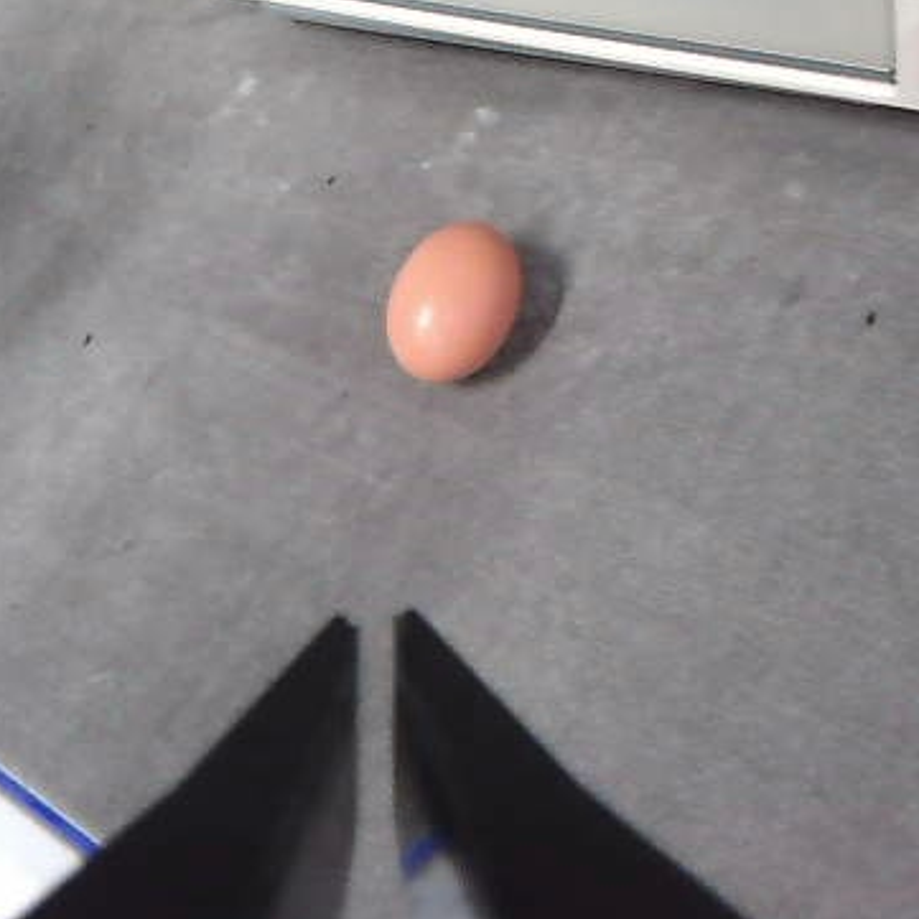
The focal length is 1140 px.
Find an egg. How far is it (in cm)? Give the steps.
Position in the image: (456, 288)
Edge pixels: (417, 374), (490, 228)
Apparent size = √((490 - 417)² + (374 - 228)²) = 163 px
Real size ≈ 5.6 cm
Depth = focal length · real size / apparent size = 1140 · 5.6 / 163 = 39.2 cm
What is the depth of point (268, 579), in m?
0.396
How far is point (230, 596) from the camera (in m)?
0.398
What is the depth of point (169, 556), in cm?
41.7
